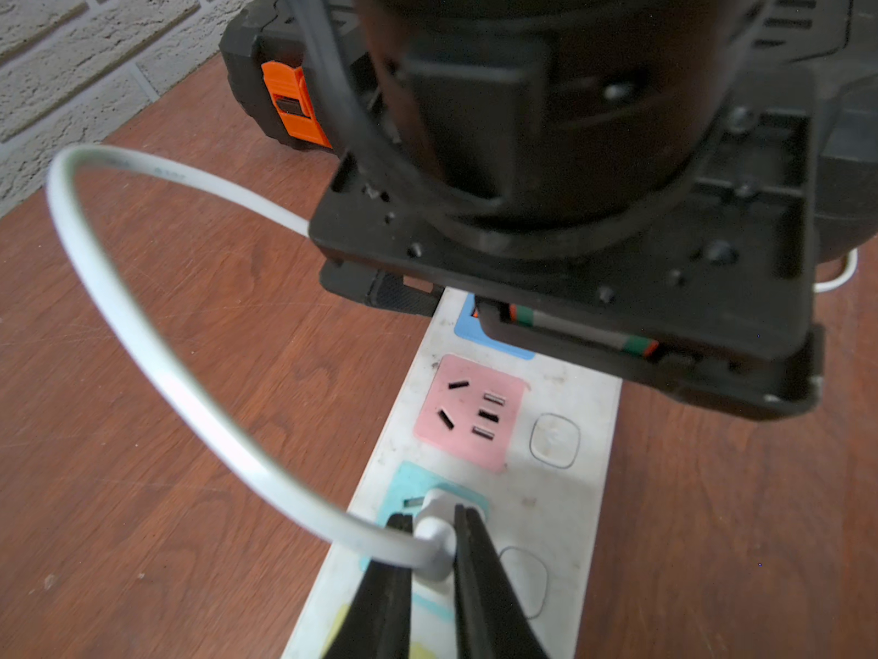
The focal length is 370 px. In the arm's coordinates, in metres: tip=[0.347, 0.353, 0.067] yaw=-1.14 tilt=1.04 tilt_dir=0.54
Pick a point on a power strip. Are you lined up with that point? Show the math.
Power strip: pixel (540, 499)
Where the gripper would land if it went straight down: (442, 536)
Offset right in the picture ≈ 0.027 m
Offset up in the picture ≈ 0.012 m
Picture right, in the arm's axes = (cos(yaw), sin(yaw)) = (cos(-1.14), sin(-1.14)) = (0.418, -0.909)
Picture up, in the arm's axes = (-sin(yaw), cos(yaw)) = (0.909, 0.418)
Move = offset right · picture right + offset up · picture up = 0.027 · (0.418, -0.909) + 0.012 · (0.909, 0.418) = (0.022, -0.020) m
New position = tip + move = (0.347, 0.353) + (0.022, -0.020) = (0.369, 0.333) m
Distance to move = √(0.022² + (-0.020)²) = 0.030 m
Lined up (within 0.02 m)? 0.030 ≥ 0.02, so no
